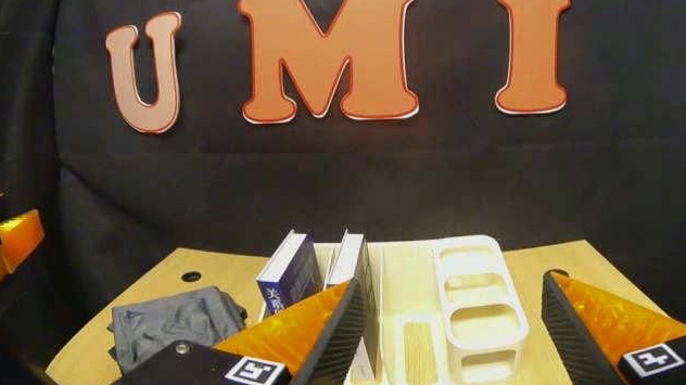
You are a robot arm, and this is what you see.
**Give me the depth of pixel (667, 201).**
about 61.3 cm

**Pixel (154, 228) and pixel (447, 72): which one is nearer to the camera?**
pixel (447, 72)

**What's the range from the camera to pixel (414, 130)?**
about 69.3 cm

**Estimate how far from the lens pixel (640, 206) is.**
about 63.9 cm

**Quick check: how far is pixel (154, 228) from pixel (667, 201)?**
about 144.4 cm

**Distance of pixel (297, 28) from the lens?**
about 66.4 cm

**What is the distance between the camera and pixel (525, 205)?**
about 70.3 cm

